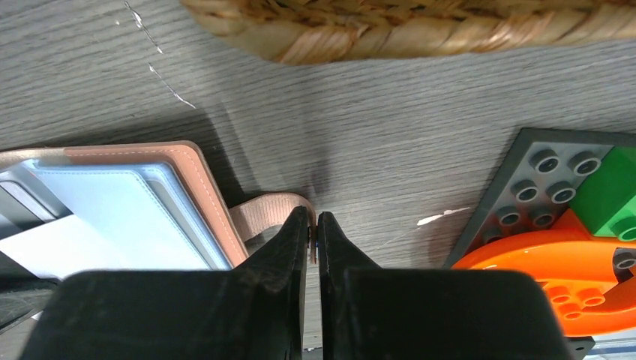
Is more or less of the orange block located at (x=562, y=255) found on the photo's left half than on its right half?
less
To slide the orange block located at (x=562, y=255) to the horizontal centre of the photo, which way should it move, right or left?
left
